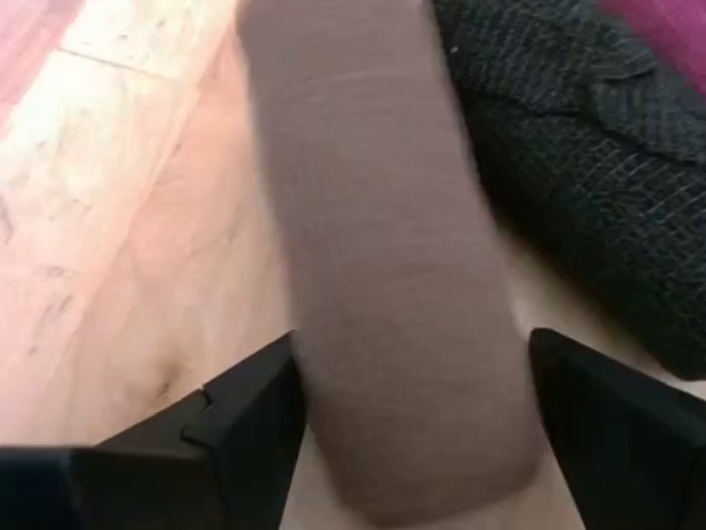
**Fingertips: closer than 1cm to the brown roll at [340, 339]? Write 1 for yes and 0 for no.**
0

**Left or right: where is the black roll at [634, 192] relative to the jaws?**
right

